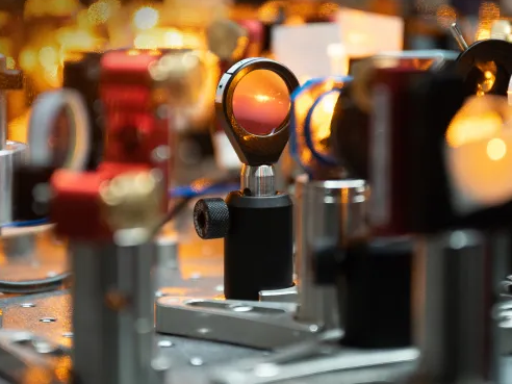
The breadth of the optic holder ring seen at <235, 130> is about 1.1 in.
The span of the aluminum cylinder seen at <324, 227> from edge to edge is 0.8 in.
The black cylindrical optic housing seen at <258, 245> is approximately 1.0 in in width.
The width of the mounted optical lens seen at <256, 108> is 1.1 in.
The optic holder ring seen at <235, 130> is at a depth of 23.7 in.
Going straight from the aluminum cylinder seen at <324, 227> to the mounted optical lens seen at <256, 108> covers 2.8 in.
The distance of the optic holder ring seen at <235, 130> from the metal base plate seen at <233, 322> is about 3.0 in.
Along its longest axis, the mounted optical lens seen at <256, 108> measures 1.6 in.
